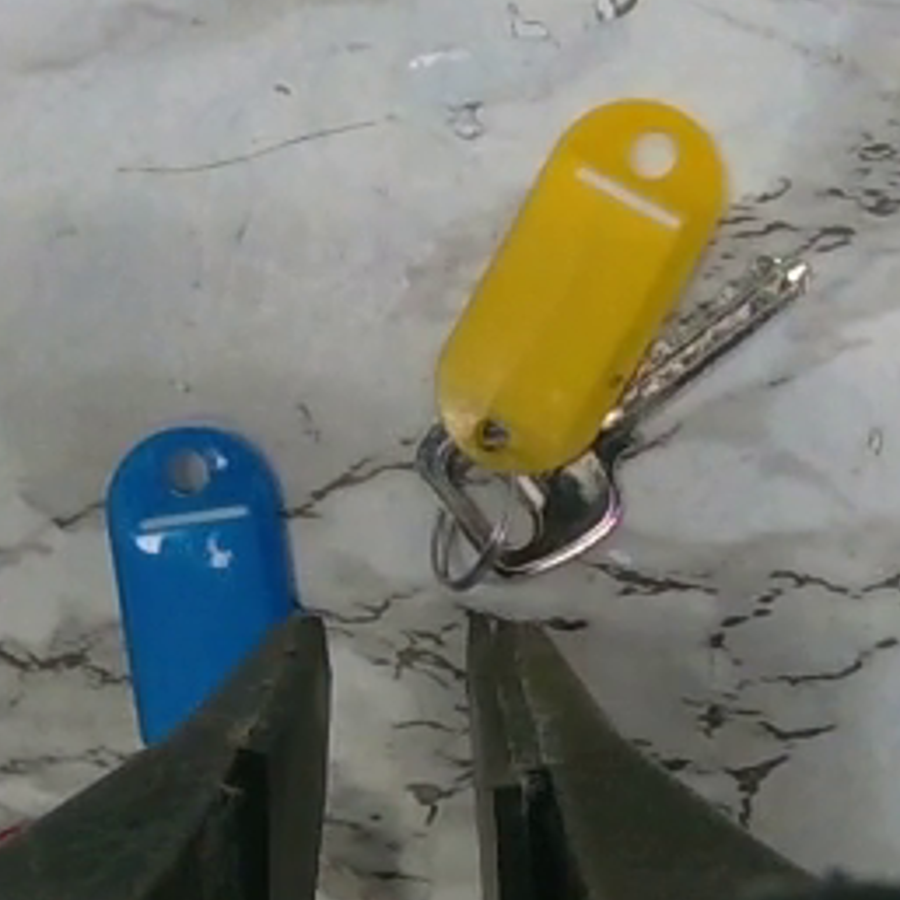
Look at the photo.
If a scanner bar swept this photo starting at its right side, which would it pass over sooner, the blue clip or the yellow-tagged key at [576, 295]?
The yellow-tagged key.
To shift a digital zoom from framing the blue clip to framing the yellow-tagged key at [576, 295], which horizontal direction must the view pan in the image, left or right?
Right.
